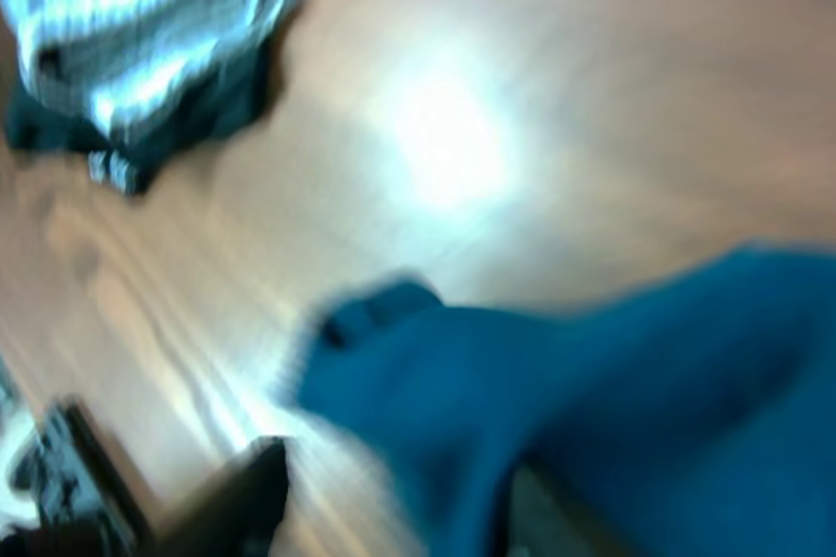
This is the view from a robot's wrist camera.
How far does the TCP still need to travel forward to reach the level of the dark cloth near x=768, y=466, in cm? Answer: 8.0
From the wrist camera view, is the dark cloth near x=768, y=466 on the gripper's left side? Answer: no
